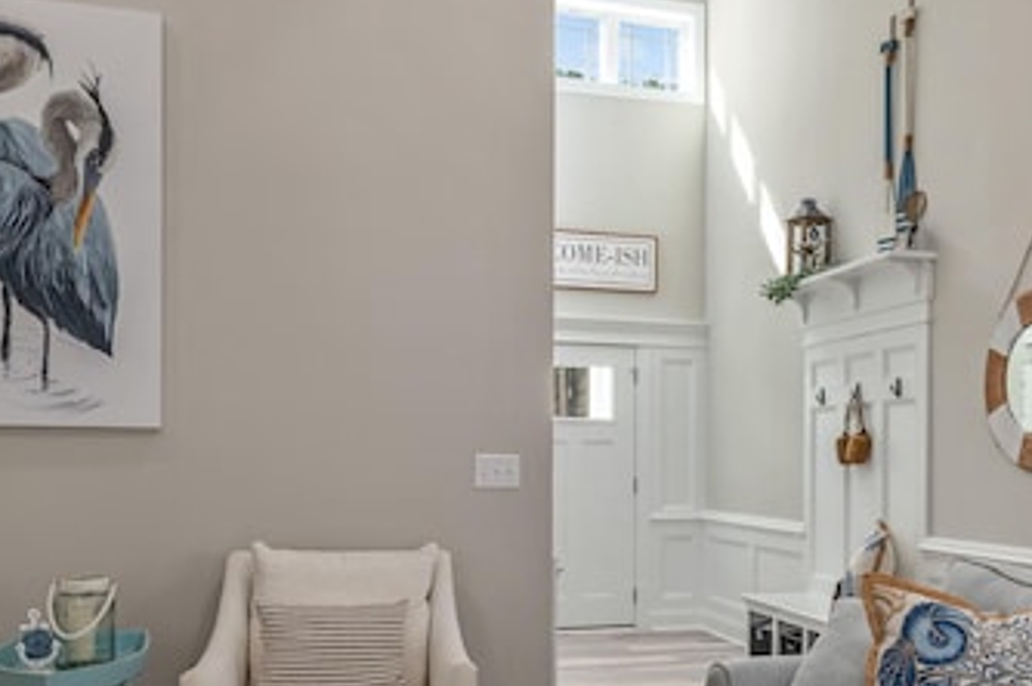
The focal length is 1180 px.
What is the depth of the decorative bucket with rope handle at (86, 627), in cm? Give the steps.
Endpoints: (82, 577), (82, 666)
Physical size ~ 25.6 cm
Size in the image = 666 - 577 = 89 px
Distance = focal length * physical size / size in the image = 1180 * 25.6 / 89 = 339.4 cm
